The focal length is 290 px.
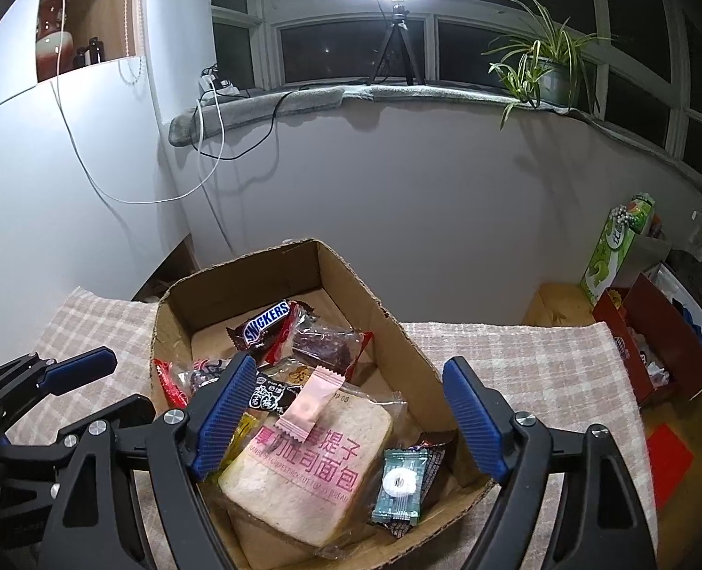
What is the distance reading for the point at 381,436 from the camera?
157mm

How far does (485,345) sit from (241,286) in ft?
0.797

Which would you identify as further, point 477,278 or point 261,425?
point 477,278

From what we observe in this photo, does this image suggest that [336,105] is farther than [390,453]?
Yes

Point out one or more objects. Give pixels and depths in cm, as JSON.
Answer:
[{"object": "cardboard box", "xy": [395, 333], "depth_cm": 19.6}]

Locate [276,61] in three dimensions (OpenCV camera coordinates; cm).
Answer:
(-32.7, -99.8, 98.1)

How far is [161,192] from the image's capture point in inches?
23.01

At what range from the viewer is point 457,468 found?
15.2 cm

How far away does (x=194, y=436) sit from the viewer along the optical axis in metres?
0.065

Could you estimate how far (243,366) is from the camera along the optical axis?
0.102 metres

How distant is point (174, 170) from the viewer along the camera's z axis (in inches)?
23.63

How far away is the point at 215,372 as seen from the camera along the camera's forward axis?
7.56 inches

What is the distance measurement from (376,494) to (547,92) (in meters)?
0.670

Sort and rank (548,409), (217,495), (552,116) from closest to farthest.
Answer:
(217,495) → (548,409) → (552,116)

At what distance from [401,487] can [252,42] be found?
4.749 ft

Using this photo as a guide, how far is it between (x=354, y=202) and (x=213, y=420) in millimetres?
578

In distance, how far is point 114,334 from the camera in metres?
0.272

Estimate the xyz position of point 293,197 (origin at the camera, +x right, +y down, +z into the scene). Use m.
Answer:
(-0.127, -0.194, 0.619)
